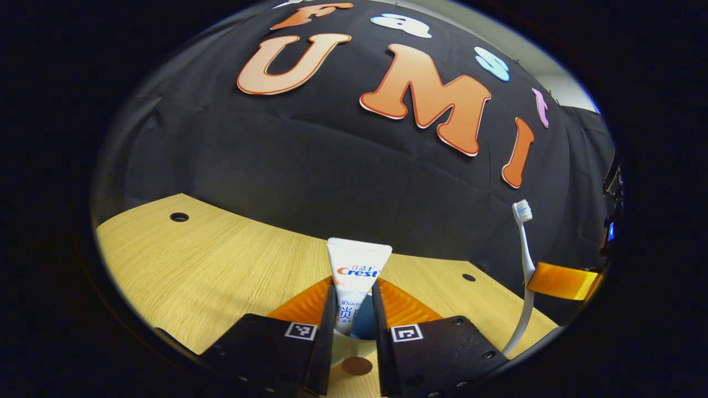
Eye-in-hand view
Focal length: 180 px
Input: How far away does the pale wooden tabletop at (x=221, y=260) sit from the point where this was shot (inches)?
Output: 10.2 inches
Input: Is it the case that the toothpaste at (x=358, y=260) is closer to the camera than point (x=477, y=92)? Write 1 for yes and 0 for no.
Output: 1
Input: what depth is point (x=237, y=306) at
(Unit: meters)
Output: 0.173 meters
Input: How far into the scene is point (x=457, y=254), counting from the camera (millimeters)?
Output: 566 millimeters
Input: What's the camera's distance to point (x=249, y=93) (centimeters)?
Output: 34.8 centimeters
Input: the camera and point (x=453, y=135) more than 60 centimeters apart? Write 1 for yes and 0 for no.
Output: 0
